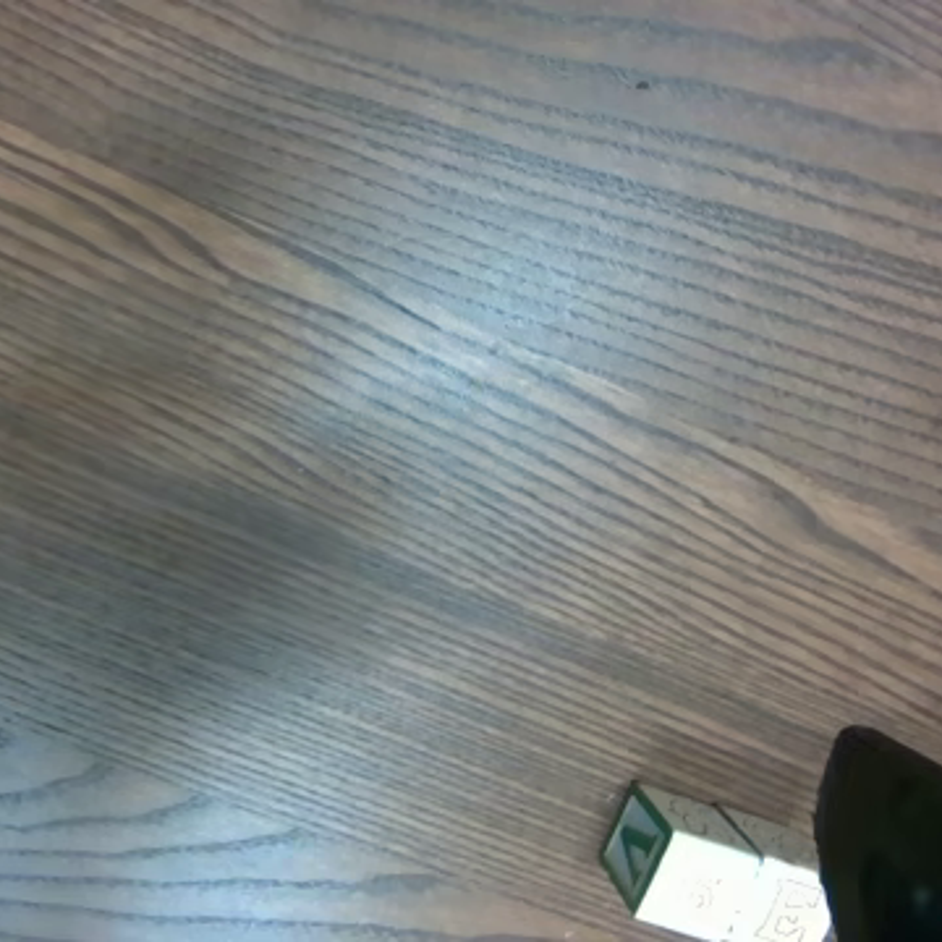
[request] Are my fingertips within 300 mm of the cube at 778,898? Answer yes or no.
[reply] yes
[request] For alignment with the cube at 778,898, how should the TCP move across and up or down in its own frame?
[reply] right: 127 mm, down: 154 mm
